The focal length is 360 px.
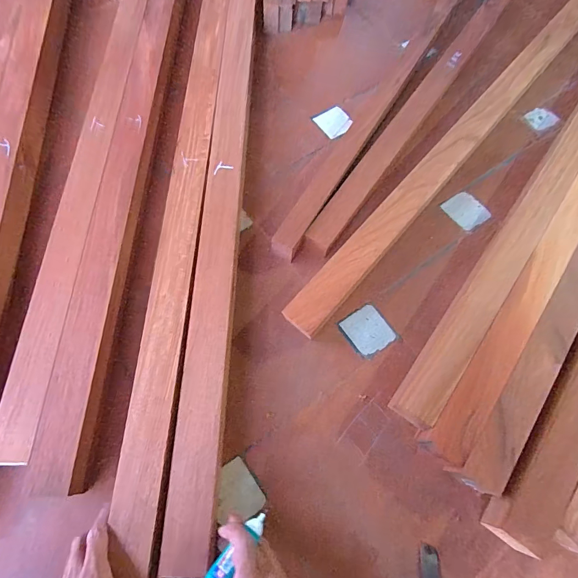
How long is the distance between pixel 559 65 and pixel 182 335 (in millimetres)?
1008

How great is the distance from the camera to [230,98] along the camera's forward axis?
69.2 cm

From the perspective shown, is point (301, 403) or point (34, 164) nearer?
point (301, 403)

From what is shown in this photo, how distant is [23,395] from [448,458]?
0.558 metres

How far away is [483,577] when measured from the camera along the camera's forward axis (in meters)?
0.439

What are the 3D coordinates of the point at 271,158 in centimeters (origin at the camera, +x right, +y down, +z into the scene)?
(-3.2, -24.3, 70.7)

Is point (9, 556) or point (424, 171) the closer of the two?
point (9, 556)

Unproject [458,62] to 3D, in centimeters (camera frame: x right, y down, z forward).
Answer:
(34.8, -45.6, 77.3)

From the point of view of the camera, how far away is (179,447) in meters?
0.444

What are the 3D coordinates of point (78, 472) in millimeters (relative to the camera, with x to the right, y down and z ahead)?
(-271, 240, 454)

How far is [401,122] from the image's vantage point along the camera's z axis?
27.44 inches

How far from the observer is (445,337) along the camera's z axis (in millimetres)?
523

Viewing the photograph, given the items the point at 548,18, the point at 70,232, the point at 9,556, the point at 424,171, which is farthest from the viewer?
the point at 548,18

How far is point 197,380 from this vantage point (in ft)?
1.574

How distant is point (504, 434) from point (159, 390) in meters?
0.460

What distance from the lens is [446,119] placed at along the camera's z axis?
76.6 cm

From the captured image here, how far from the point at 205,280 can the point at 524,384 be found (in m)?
0.478

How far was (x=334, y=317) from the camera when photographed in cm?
57.9

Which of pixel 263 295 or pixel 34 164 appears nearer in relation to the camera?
pixel 263 295

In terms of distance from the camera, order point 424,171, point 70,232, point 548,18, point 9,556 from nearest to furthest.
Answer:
point 9,556, point 70,232, point 424,171, point 548,18

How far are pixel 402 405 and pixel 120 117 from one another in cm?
67.3

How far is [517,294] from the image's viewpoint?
55.0cm

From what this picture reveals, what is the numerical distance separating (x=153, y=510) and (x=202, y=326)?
23.4 centimetres
